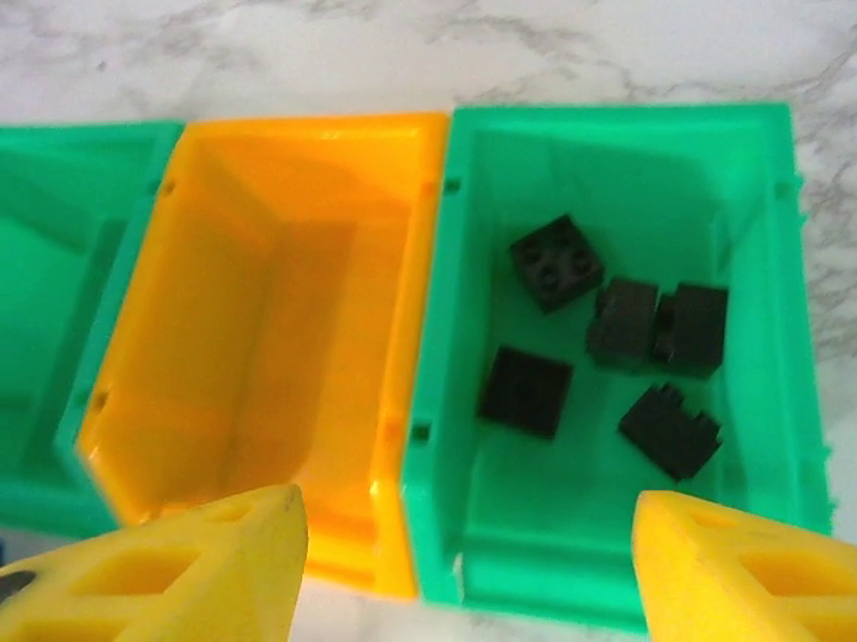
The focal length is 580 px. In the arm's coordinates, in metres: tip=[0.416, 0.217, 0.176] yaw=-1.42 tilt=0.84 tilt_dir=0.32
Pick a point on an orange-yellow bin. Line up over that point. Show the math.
Orange-yellow bin: pixel (257, 368)
Where the gripper would land: (546, 528)
Offset right in the image ≈ -0.139 m
Offset up in the image ≈ 0.074 m
Image right, in the arm's axes = (cos(yaw), sin(yaw)) = (cos(-1.42), sin(-1.42)) = (0.150, -0.989)
Image up, in the arm's axes = (-sin(yaw), cos(yaw)) = (0.989, 0.150)
Move = offset right * image right + offset up * image up = -0.139 * (0.150, -0.989) + 0.074 * (0.989, 0.150) = (0.052, 0.149) m
New position = tip + move = (0.416, 0.217) + (0.052, 0.149) = (0.468, 0.366) m
Length of the move = sqrt(0.052^2 + 0.149^2) = 0.158 m
Lined up before moving (within 0.02 m)? 0.158 >= 0.02, so no
